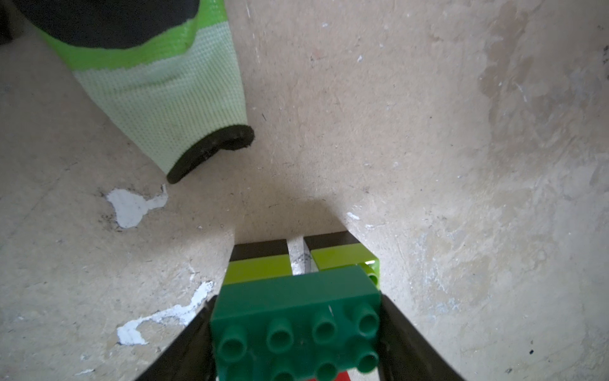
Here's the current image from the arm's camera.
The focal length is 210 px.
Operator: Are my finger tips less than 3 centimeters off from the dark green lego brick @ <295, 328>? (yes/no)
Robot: Yes
